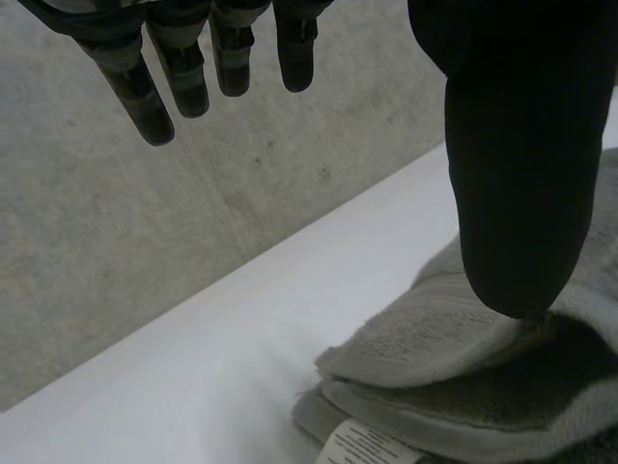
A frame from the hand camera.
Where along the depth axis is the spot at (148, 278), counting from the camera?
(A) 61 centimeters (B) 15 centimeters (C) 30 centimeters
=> (A) 61 centimeters
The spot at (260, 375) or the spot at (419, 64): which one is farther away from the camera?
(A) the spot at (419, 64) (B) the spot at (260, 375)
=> (A) the spot at (419, 64)
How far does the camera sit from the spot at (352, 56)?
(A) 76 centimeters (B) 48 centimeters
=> (A) 76 centimeters
